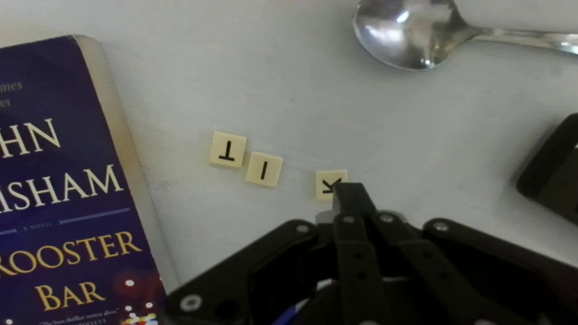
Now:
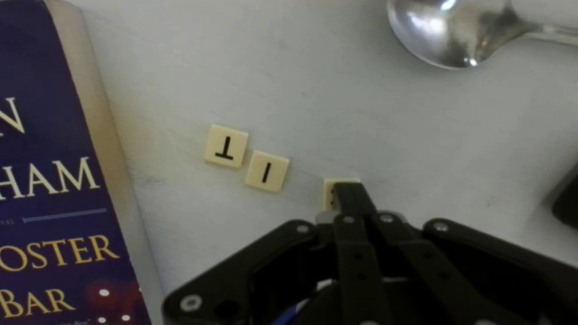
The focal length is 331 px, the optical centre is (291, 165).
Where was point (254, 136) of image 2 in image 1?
[251, 139]
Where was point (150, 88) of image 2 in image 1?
[160, 104]
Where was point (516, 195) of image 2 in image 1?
[485, 177]
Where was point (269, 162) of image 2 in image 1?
[265, 161]
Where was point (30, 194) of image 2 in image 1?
[66, 199]
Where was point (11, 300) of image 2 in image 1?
[49, 295]
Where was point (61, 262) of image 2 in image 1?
[92, 258]
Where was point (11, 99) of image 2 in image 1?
[49, 120]
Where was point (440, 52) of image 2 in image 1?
[400, 57]
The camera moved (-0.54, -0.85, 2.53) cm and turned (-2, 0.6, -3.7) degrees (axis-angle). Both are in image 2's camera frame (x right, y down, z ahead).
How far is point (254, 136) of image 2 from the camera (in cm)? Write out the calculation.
In image 1: (251, 139)
Lens distortion: small
Without the rotation = (251, 139) rotated by (2, -0.6, 3.7) degrees = (249, 125)
Parallax in y = 125 - 136 = -11 px
Pixels from centre = 125 - 165 = -40 px
Depth = (focal length × move down - pixels from centre × move ahead) / parallax = (331 × (-0.85) - (-40) × 2.53) / (-11) = (-281.35 - (-101.2)) / (-11) = -180.15 / (-11) = 16.4 cm
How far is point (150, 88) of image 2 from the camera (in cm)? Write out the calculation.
In image 1: (160, 104)
Lens distortion: small
Without the rotation = (160, 104) rotated by (2, -0.6, 3.7) degrees = (160, 83)
Parallax in x = 160 - 150 = 10 px
Pixels from centre = 160 - 291 = -131 px
Depth = (focal length × move right - pixels from centre × move ahead) / parallax = (331 × (-0.54) - (-131) × 2.53) / 10 = (-178.74 - (-331.43)) / 10 = 152.69 / 10 = 15.3 cm
